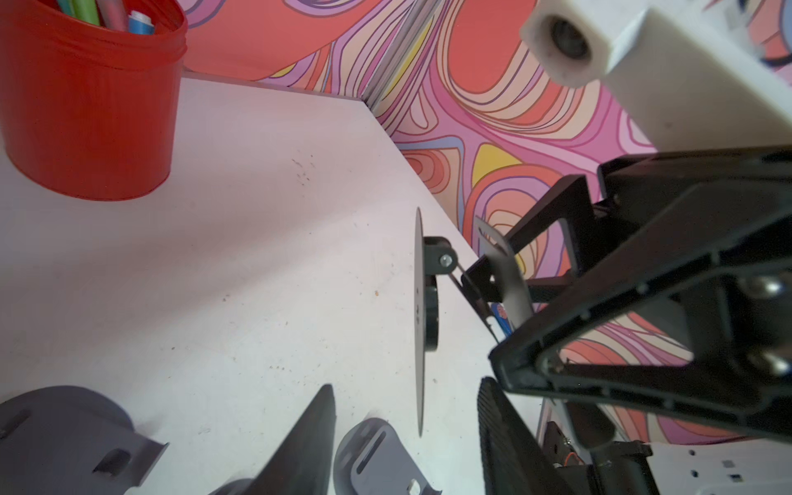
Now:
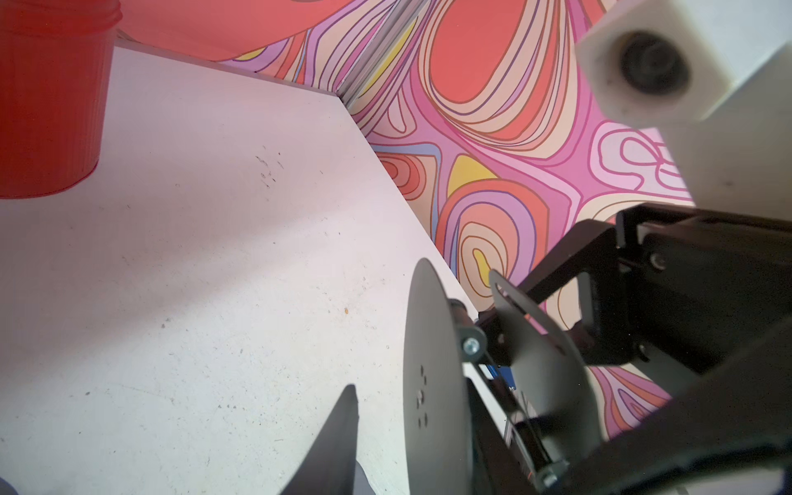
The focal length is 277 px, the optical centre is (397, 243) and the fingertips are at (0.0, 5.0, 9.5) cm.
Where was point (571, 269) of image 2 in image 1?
[550, 215]
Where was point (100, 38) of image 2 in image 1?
[171, 69]
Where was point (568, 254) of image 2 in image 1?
[545, 203]
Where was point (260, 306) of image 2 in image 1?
[300, 287]
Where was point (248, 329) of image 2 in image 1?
[291, 305]
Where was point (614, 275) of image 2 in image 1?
[590, 219]
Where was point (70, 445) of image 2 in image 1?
[163, 386]
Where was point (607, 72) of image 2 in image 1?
[546, 47]
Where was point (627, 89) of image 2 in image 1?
[563, 58]
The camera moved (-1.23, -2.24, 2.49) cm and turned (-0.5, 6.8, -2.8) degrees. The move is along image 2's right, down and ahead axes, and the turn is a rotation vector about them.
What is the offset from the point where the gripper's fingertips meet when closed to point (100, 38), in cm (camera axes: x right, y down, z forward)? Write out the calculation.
Match in image 1: (171, 69)
Lens distortion: small, but non-square pixels can throw off triangulation
Estimated depth ~ 16.4 cm
Right of the camera ~ -17.6 cm
Down from the camera ~ -11.4 cm
From the fingertips = (right, down, depth) - fingertips = (-17.6, -11.4, 16.4) - (0.0, 5.0, 9.5) = (-17.6, -16.4, 6.9) cm
If I closed now, would that point be between the fingertips? no
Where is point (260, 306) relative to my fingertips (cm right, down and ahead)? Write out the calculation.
Match in image 1: (300, 287)
Lens distortion: small
With the camera's turn undone = (300, 287) rotated by (0.5, -6.8, 2.8) degrees = (259, 281)
Shift in y = 281 - 306 = -25 px
Pixels from centre = 281 - 243 = 38 px
Depth = (focal length * move down - pixels from centre * move ahead) / shift = (277 * (-2.24) - 38 * 2.49) / (-25) = (-620.48 - 94.62) / (-25) = -715.1 / (-25) = 28.6 cm
Right of the camera ~ -14.2 cm
Down from the camera ~ 6.1 cm
From the fingertips = (right, down, depth) - fingertips = (-14.2, 6.1, 28.6) - (0.0, 5.0, 9.5) = (-14.2, 1.1, 19.1) cm
If I closed now, would that point be between the fingertips? no
